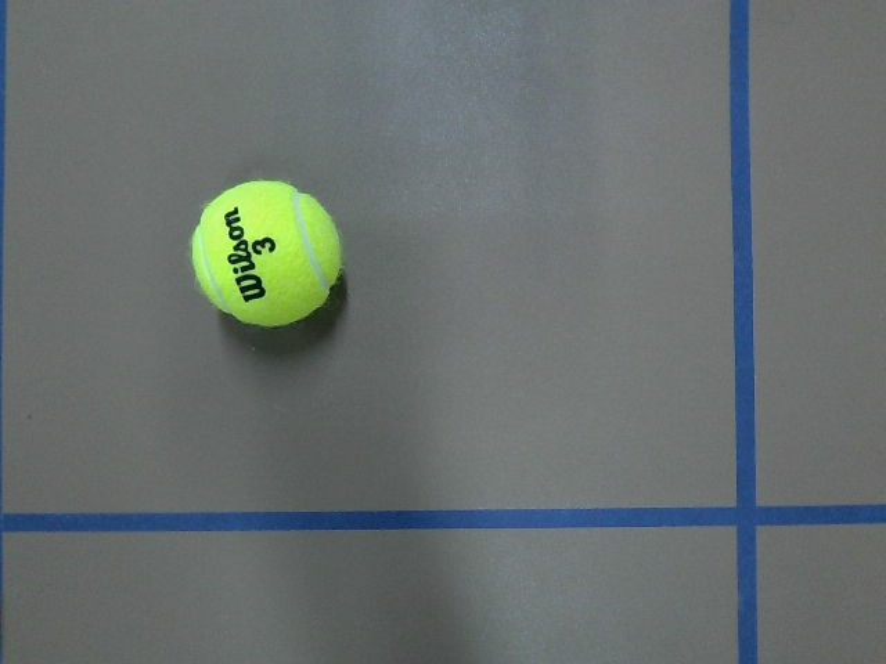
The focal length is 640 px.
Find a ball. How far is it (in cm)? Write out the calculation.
Position in the image: (266, 248)
Opposite edges: (201, 217), (329, 289)
Size in pixels = sqrt((329 - 201)^2 + (289 - 217)^2) = 147 px
True size ≈ 6.5 cm
Depth = focal length * true size / size in pixels = 640 * 6.5 / 147 = 28.3 cm
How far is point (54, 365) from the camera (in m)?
0.346
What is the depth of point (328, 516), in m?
0.341
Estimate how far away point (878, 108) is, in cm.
33.4
